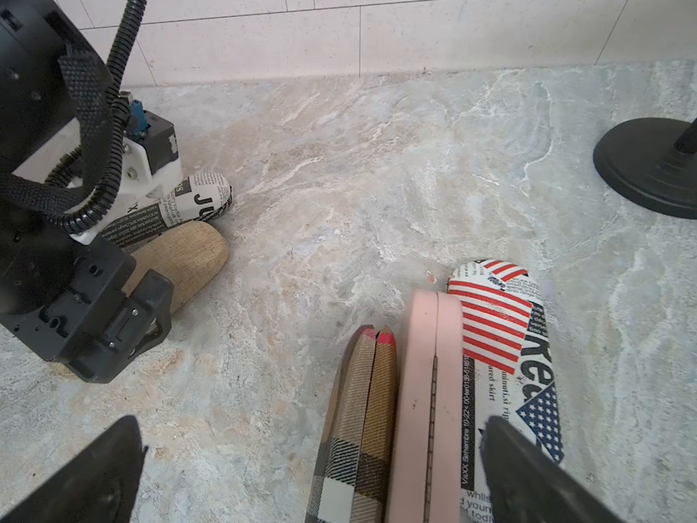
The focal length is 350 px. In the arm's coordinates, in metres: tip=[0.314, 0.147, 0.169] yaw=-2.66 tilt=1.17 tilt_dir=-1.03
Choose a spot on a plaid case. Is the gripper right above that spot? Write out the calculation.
Plaid case: pixel (362, 414)
Going straight down, the gripper lands at: (336, 483)
Gap right in the picture ≈ 0.015 m
Gap up in the picture ≈ 0.029 m
Picture right, in the arm's axes = (cos(yaw), sin(yaw)) = (cos(-2.66), sin(-2.66)) = (-0.886, -0.463)
Picture up, in the arm's axes = (-sin(yaw), cos(yaw)) = (0.463, -0.886)
Move = gap right × picture right + gap up × picture up = 0.015 × (-0.886, -0.463) + 0.029 × (0.463, -0.886) = (0.000, -0.033) m
New position = tip + move = (0.314, 0.147) + (0.000, -0.033) = (0.314, 0.114) m
Distance to move = √(0.000² + (-0.033)²) = 0.033 m
Lined up (within 0.02 m)? 0.033 ≥ 0.02, so no
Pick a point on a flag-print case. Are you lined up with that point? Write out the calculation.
Flag-print case: pixel (500, 334)
Going straight down, the gripper lands at: (336, 483)
Gap right in the picture ≈ 0.110 m
Gap up in the picture ≈ 0.078 m
Picture right, in the arm's axes = (cos(yaw), sin(yaw)) = (cos(-2.66), sin(-2.66)) = (-0.886, -0.463)
Picture up, in the arm's axes = (-sin(yaw), cos(yaw)) = (0.463, -0.886)
Move = gap right × picture right + gap up × picture up = 0.110 × (-0.886, -0.463) + 0.078 × (0.463, -0.886) = (-0.061, -0.120) m
New position = tip + move = (0.314, 0.147) + (-0.061, -0.120) = (0.253, 0.027) m
Distance to move = √((-0.061)² + (-0.120)²) = 0.135 m
Lined up (within 0.02 m)? 0.135 ≥ 0.02, so no
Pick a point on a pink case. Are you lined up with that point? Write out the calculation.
Pink case: pixel (426, 388)
Going straight down, the gripper lands at: (336, 483)
Gap right in the picture ≈ 0.050 m
Gap up in the picture ≈ 0.038 m
Picture right, in the arm's axes = (cos(yaw), sin(yaw)) = (cos(-2.66), sin(-2.66)) = (-0.886, -0.463)
Picture up, in the arm's axes = (-sin(yaw), cos(yaw)) = (0.463, -0.886)
Move = gap right × picture right + gap up × picture up = 0.050 × (-0.886, -0.463) + 0.038 × (0.463, -0.886) = (-0.027, -0.057) m
New position = tip + move = (0.314, 0.147) + (-0.027, -0.057) = (0.287, 0.090) m
Distance to move = √((-0.027)² + (-0.057)²) = 0.063 m
Lined up (within 0.02 m)? 0.063 ≥ 0.02, so no
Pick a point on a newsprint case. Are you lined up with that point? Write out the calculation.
Newsprint case: pixel (196, 198)
Going straight down, the gripper lands at: (336, 483)
Gap right in the picture ≈ -0.128 m
Gap up in the picture ≈ 0.220 m
Picture right, in the arm's axes = (cos(yaw), sin(yaw)) = (cos(-2.66), sin(-2.66)) = (-0.886, -0.463)
Picture up, in the arm's axes = (-sin(yaw), cos(yaw)) = (0.463, -0.886)
Move = gap right × picture right + gap up × picture up = -0.128 × (-0.886, -0.463) + 0.220 × (0.463, -0.886) = (0.215, -0.136) m
New position = tip + move = (0.314, 0.147) + (0.215, -0.136) = (0.529, 0.011) m
Distance to move = √(0.215² + (-0.136)²) = 0.254 m
Lined up (within 0.02 m)? 0.254 ≥ 0.02, so no
